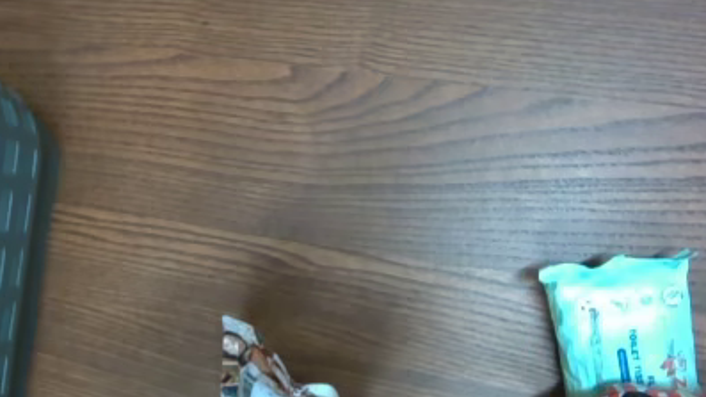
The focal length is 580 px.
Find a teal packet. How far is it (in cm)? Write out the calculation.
Pixel: (619, 301)
Edges: (615, 257), (629, 381)
Size in the image = √((629 - 615)² + (381 - 257)²) = 125 px
Physical size ≈ 7.1 cm
Depth = focal length × physical size / size in the image = 580 × 7.1 / 125 = 32.9 cm
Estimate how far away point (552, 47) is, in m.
0.373
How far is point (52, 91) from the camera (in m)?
0.434
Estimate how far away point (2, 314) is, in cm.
36.2
